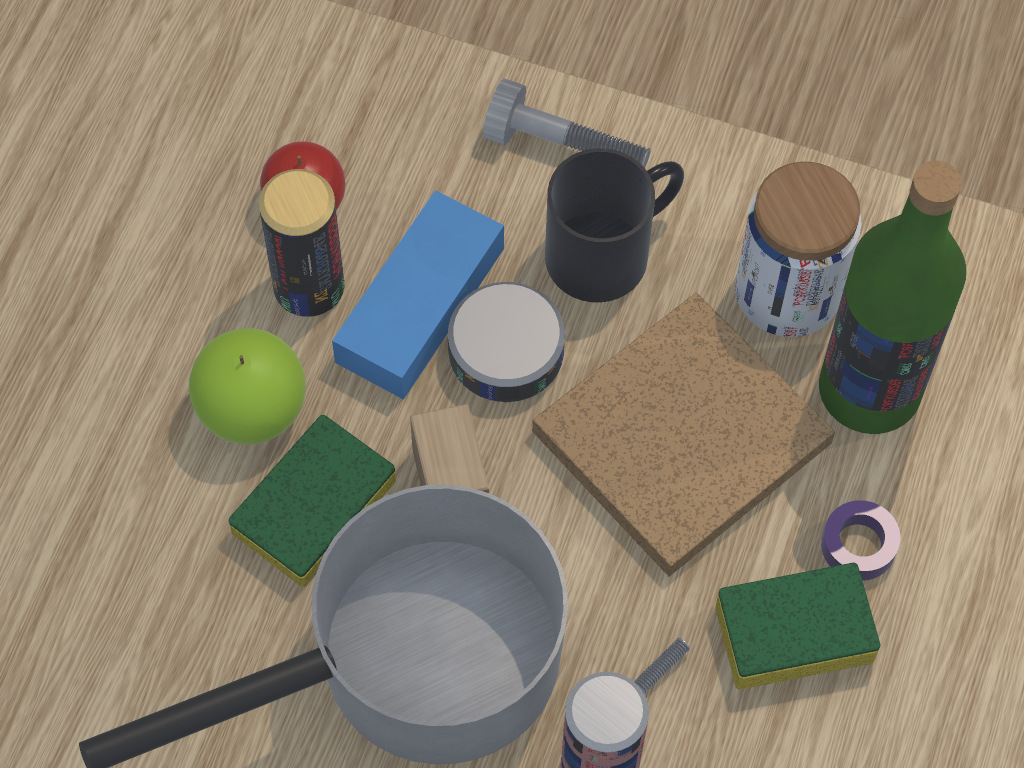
The 3D distance between the sponge at (311, 498) and the can at (506, 342) comes to 0.18 m.
As far as I can tell, the can at (506, 342) is 1.79 m from the camera.
The distance between the camera and the spot at (920, 678) comes out to 1.72 m.
